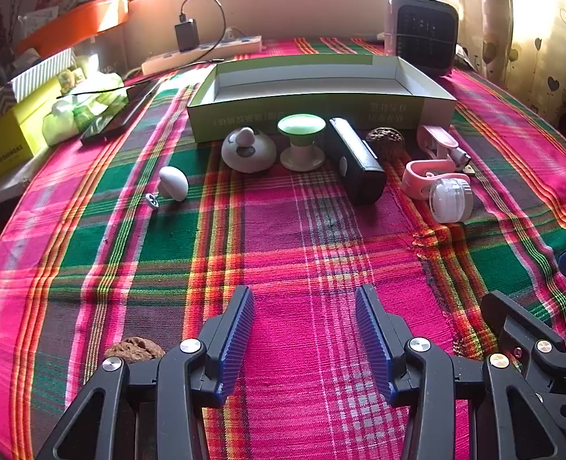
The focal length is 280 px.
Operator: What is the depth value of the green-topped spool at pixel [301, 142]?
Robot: 17.7 cm
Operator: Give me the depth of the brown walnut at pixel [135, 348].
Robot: 9.1 cm
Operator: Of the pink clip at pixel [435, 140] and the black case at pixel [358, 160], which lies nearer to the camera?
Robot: the black case
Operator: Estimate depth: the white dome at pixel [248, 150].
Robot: 18.3 cm
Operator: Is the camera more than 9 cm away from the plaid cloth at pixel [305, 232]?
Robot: yes
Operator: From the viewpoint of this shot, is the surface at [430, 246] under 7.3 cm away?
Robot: no
